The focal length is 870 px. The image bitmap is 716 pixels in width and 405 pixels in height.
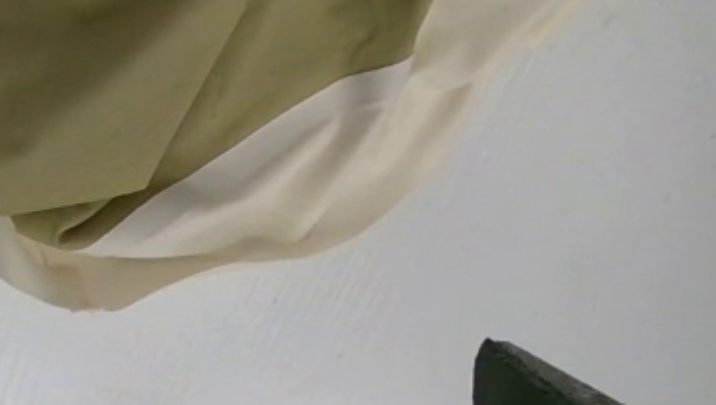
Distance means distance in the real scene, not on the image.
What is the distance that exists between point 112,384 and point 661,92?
10.07 inches

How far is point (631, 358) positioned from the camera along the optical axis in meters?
0.463

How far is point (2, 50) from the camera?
0.759 ft

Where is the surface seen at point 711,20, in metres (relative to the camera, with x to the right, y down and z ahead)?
(0.141, -0.073, 0.379)

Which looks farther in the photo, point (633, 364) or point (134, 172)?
point (633, 364)

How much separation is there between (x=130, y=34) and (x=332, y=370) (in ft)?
0.603

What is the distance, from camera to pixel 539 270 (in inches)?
15.80

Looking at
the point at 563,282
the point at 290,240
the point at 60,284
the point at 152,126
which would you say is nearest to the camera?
the point at 152,126

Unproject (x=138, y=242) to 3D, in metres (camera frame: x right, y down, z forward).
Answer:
(-0.075, 0.013, 0.286)

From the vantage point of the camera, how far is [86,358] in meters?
0.310

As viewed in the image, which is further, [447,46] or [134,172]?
[447,46]

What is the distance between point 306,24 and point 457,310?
0.524 feet

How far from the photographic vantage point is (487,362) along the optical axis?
146mm

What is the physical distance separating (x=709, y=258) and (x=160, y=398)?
280 millimetres

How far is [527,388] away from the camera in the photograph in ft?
0.414

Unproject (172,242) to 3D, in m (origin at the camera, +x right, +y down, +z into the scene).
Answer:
(-0.066, 0.014, 0.298)

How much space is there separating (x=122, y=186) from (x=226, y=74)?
5.0 cm

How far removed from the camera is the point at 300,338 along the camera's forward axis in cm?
35.4

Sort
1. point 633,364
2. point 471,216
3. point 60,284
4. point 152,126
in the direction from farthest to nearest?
point 633,364 > point 471,216 > point 60,284 > point 152,126

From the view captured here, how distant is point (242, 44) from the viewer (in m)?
0.277

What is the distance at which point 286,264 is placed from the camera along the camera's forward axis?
0.334m

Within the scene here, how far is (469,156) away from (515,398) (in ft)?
0.748
